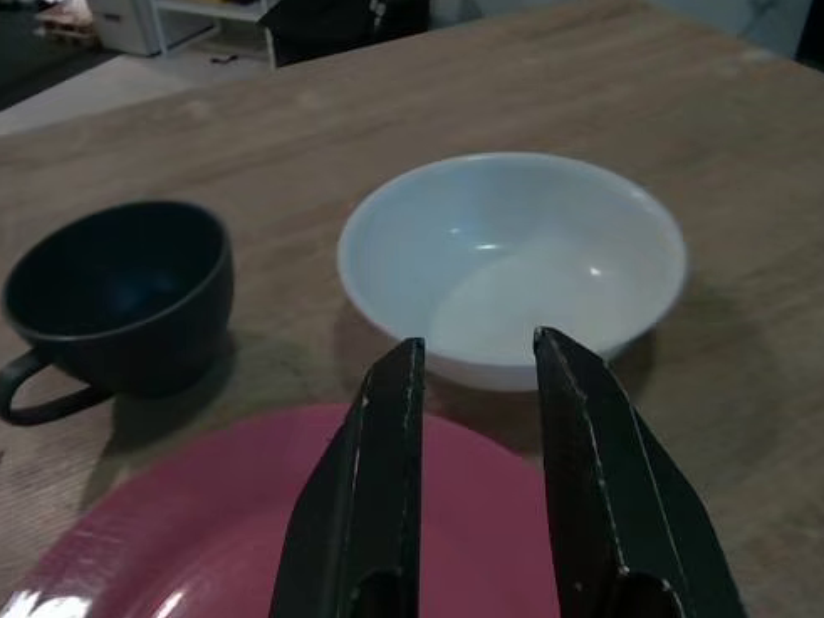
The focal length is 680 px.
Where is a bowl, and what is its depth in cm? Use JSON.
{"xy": [472, 251], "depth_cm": 36.4}
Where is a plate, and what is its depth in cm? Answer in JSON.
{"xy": [158, 580], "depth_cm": 23.8}
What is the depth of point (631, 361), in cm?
31.5
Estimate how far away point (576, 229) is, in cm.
36.6
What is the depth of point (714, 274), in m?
0.358
